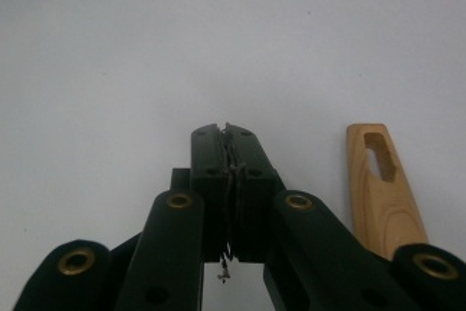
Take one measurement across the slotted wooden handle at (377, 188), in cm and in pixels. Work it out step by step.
True size ≈ 2.1 cm
Edge pixels: (350, 199), (406, 178)
Size in pixels = √((406 - 350)² + (199 - 178)²) = 60 px
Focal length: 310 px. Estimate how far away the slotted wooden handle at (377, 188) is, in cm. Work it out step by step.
Distance from the camera = focal length · true size / size in pixels = 310 · 2.1 / 60 = 10.8 cm
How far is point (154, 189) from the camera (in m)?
0.14
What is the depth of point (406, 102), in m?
0.15
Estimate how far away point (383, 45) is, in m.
0.17
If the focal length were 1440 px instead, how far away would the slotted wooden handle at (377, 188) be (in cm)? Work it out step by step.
Distance from the camera = focal length · true size / size in pixels = 1440 · 2.1 / 60 = 50.4 cm
